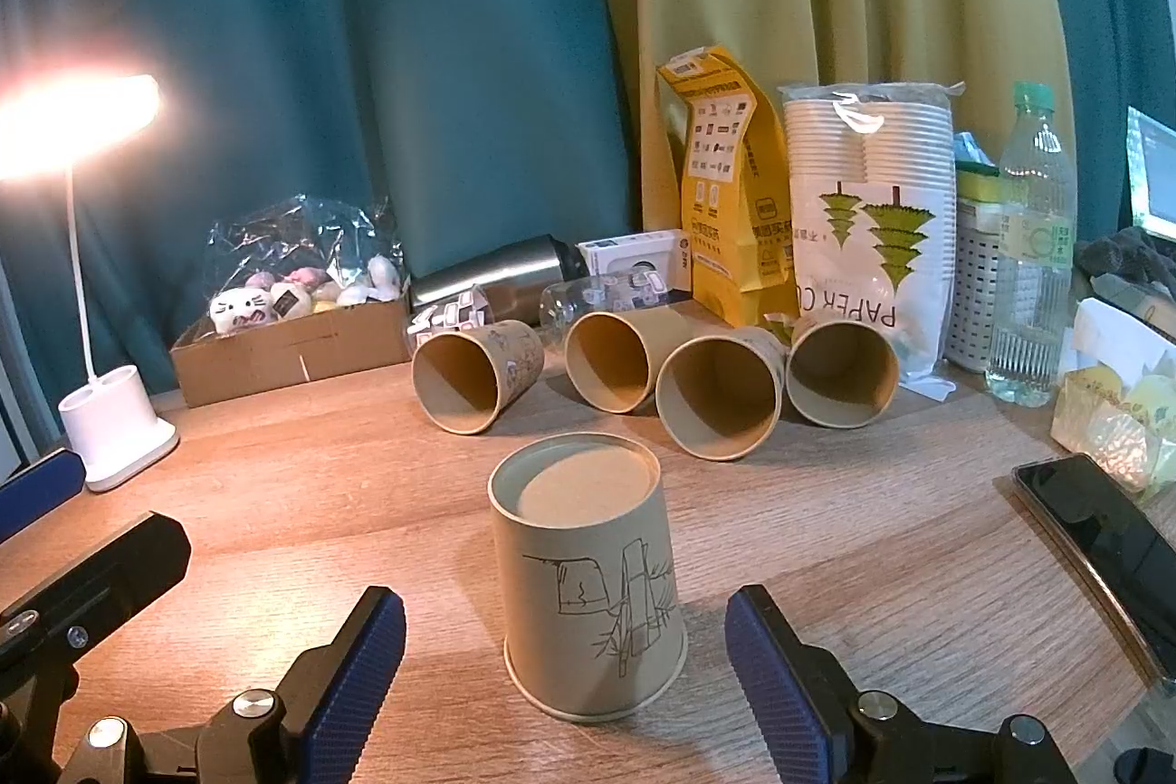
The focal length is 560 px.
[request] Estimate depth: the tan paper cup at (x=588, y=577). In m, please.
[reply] 0.155
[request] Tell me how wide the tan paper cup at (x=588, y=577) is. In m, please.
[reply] 0.054
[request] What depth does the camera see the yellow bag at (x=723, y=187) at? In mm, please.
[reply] 437
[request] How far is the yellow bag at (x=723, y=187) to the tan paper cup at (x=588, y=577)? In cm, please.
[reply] 40.6
